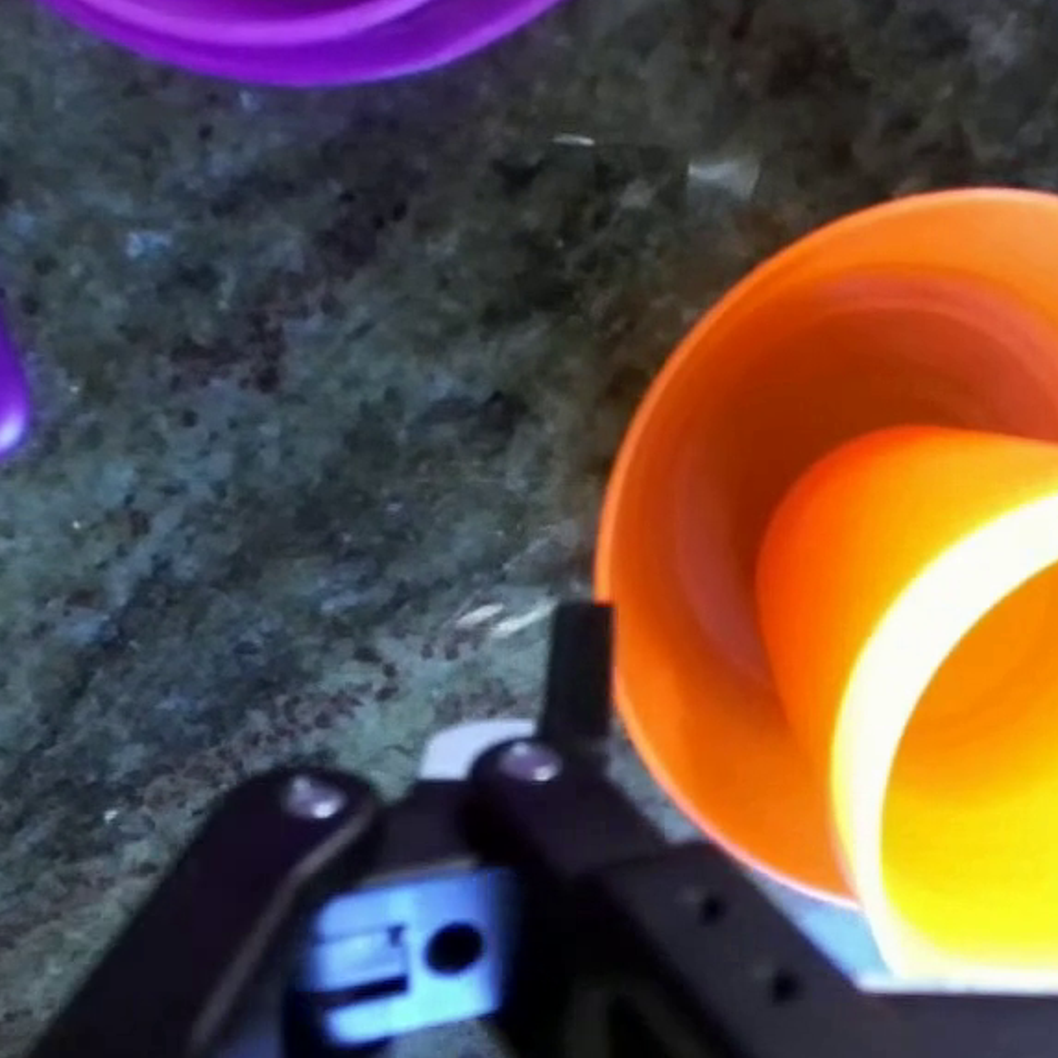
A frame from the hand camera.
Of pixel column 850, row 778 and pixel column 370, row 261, pixel column 370, row 261 is lower.
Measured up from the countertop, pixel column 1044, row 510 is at 96 millimeters.
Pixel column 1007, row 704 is 18 millimeters above the countertop.
